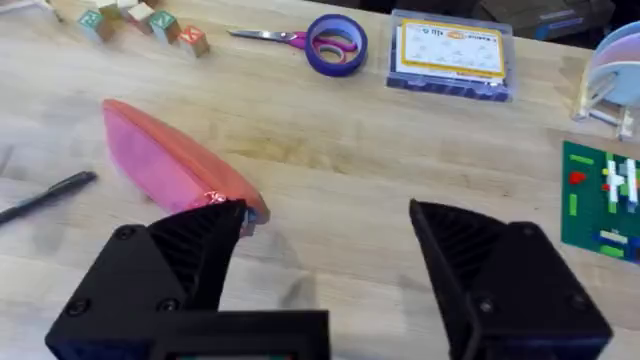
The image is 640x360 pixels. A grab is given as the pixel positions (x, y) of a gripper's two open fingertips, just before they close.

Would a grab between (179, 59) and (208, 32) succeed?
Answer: Yes

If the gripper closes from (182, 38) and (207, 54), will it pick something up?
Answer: Yes

